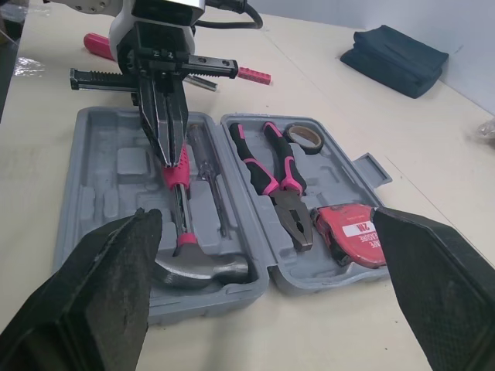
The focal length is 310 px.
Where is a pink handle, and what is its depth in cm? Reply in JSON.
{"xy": [175, 175], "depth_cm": 22.6}
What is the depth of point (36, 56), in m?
0.35
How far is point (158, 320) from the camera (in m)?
0.17
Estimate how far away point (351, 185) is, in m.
0.28
